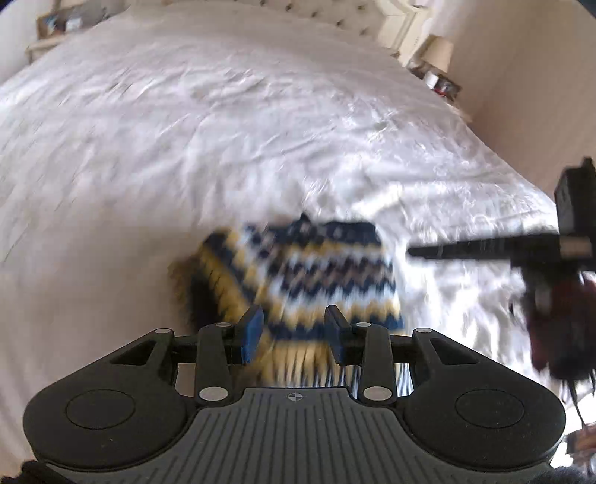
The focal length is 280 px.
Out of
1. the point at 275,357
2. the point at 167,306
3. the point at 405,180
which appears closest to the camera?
the point at 275,357

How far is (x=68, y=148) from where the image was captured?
0.28 m

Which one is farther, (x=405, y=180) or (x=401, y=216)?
(x=405, y=180)

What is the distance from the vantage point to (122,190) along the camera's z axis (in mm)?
286

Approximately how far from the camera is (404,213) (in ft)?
1.38

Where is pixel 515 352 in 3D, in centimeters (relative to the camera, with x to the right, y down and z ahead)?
(35.5, 16.6, 30.8)

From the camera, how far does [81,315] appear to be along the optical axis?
192 millimetres

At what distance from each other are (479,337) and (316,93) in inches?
25.26

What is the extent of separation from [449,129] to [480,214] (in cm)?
53.4

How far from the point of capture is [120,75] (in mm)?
435

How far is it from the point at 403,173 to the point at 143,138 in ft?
1.54

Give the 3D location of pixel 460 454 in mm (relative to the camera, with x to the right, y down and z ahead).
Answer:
(34, 42, 36)

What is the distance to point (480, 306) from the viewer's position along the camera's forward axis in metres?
0.36

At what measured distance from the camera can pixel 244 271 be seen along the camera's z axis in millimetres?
239

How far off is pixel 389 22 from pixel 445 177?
1365 millimetres

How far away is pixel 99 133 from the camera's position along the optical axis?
31.8 centimetres

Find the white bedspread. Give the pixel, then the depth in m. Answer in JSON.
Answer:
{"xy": [186, 149], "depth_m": 0.361}

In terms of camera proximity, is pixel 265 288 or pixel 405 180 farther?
pixel 405 180
